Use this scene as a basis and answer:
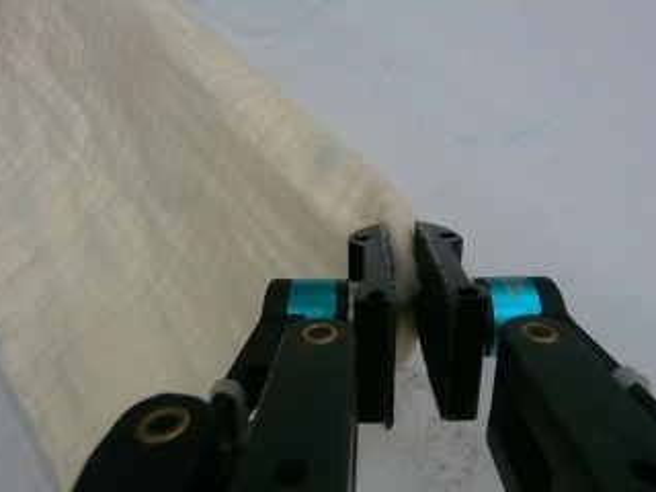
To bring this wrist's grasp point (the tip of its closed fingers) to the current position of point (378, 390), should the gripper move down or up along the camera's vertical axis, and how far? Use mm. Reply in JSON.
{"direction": "down", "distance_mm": 19}

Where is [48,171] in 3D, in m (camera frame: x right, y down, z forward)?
(-0.135, -0.036, 0.222)

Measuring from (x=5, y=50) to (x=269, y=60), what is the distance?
0.164m

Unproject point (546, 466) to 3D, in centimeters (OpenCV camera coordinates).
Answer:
(3.0, 3.0, 5.9)

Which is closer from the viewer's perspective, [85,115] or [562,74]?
[562,74]

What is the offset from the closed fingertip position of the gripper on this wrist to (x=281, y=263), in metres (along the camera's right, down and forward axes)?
(-0.032, 0.000, 0.057)

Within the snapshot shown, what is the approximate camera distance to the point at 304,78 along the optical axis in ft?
0.727

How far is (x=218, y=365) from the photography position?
0.163m

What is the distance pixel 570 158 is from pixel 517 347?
0.470ft

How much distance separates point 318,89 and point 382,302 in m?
0.166

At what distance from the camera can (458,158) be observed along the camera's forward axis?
0.187m

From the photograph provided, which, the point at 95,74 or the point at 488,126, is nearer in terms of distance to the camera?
the point at 488,126

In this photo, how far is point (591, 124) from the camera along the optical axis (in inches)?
7.22

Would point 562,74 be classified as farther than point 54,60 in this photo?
No

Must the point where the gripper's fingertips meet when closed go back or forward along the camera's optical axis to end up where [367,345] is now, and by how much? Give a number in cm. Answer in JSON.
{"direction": "back", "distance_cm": 3.5}

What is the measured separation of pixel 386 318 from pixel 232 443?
3.1 cm

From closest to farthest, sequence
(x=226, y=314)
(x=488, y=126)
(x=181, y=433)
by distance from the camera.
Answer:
(x=181, y=433) < (x=226, y=314) < (x=488, y=126)

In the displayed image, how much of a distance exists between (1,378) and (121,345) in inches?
1.93

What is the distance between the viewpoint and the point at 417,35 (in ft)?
0.731

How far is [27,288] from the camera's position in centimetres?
19.4

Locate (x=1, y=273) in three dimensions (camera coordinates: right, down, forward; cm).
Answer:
(-14.1, 1.2, 19.9)

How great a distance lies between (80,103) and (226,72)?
0.295 ft

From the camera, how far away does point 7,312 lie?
7.49 inches

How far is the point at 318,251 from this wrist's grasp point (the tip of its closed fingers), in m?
0.054

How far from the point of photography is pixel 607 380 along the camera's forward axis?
5.6cm

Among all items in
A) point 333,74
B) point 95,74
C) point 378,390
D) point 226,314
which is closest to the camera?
point 378,390

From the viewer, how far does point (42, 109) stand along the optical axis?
24.2cm
